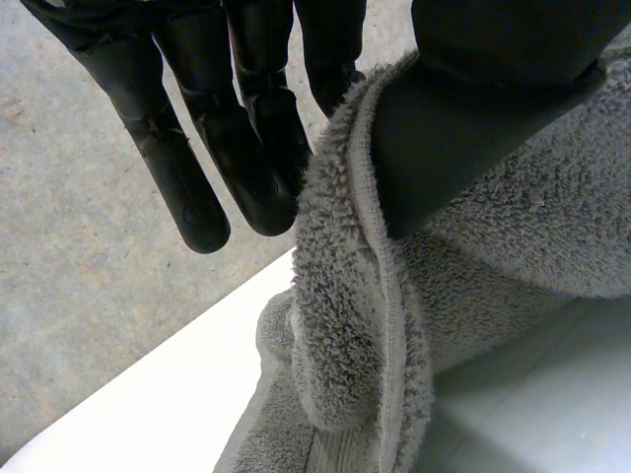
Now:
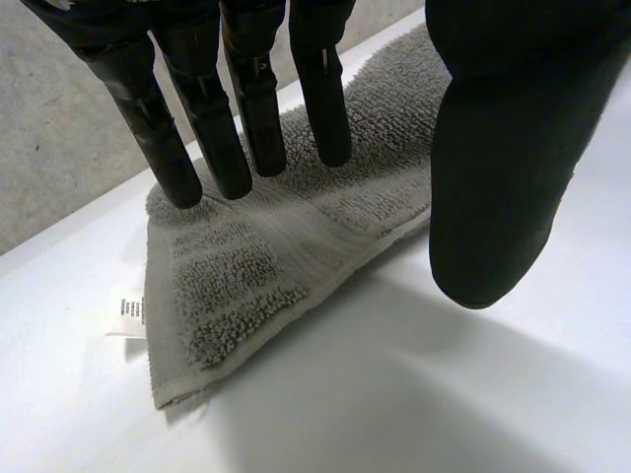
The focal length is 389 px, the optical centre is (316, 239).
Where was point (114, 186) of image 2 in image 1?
[229, 292]
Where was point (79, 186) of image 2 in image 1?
[200, 295]
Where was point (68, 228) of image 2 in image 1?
[191, 335]
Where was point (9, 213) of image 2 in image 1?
[145, 322]
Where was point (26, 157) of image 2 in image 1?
[160, 273]
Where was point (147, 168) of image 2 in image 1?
[256, 273]
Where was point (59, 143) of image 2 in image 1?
[185, 259]
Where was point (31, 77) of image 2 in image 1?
[167, 208]
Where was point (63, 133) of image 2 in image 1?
[189, 250]
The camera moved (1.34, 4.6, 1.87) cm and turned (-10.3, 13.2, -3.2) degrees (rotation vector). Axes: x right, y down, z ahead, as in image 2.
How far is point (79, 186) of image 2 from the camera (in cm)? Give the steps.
Same point in image 1: (200, 295)
Lens distortion: small
Corrected for the turn = (200, 295) rotated by (10.3, -13.2, 3.2) degrees = (93, 217)
Parallax in y = 217 - 186 = 31 px
Pixels from centre = 217 - 239 = -22 px
Depth = (focal length * move down - pixels from centre * move ahead) / parallax = (389 * 4.6 - (-22) * 1.87) / 31 = (1789.4 - (-41.14)) / 31 = 1830.54 / 31 = 59.0 cm
